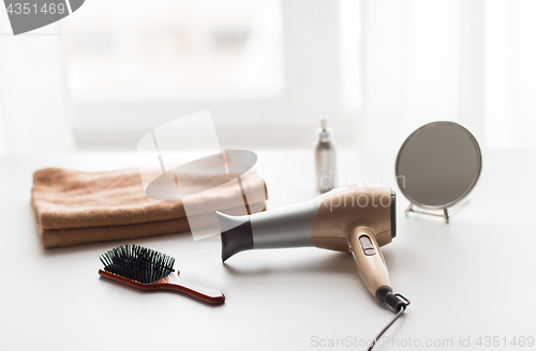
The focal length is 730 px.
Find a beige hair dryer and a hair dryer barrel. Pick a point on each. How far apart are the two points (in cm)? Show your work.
Beige hair dryer: pixel (326, 230), depth: about 100.2 cm
Hair dryer barrel: pixel (269, 229), depth: about 99.6 cm
Gap in the image plane: about 7.8 cm
Depth gap = 100.2 - 99.6 = 0.6 cm
Straight-line distance = sqrt(gap in the image plane^2 + depth gap^2) = sqrt(7.8^2 + 0.6^2) = 7.8 cm
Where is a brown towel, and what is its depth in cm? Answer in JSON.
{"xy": [118, 207], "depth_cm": 110.6}
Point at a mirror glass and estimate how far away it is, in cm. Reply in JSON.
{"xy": [437, 165], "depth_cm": 111.4}
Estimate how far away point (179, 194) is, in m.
1.122
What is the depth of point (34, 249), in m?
1.082
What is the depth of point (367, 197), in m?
1.011
